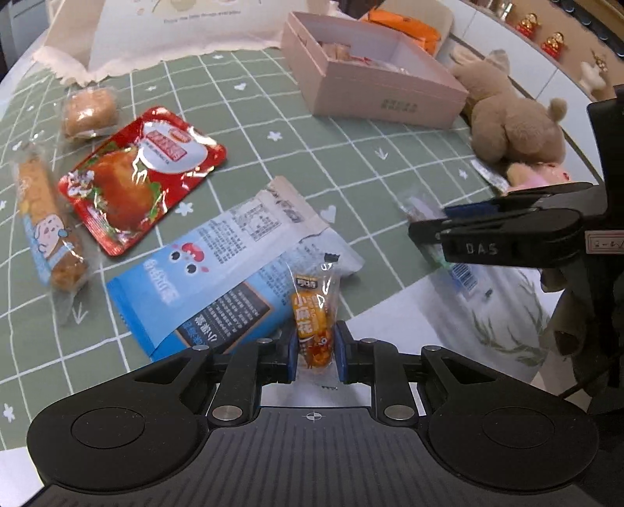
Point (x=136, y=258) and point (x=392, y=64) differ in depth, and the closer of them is point (x=136, y=258).
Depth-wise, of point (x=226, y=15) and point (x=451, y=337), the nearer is point (x=451, y=337).
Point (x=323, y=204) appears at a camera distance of 22.8 centimeters.
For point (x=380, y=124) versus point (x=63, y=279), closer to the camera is point (x=63, y=279).
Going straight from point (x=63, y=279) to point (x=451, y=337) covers 27.1 centimeters.
